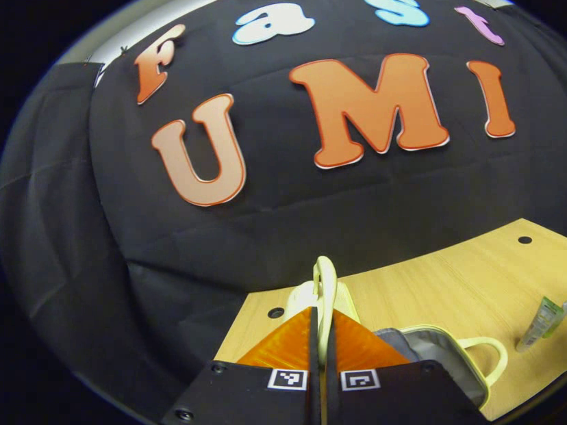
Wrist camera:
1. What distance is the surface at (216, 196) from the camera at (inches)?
The depth is 12.8 in.
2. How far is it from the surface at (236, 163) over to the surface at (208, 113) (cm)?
9.8 cm or so.
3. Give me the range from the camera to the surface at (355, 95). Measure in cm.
Looks like 24.4 cm.
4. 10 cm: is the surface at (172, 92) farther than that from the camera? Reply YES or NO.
YES
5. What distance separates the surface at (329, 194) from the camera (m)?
Maybe 0.306 m.
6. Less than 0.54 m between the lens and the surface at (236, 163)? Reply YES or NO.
YES
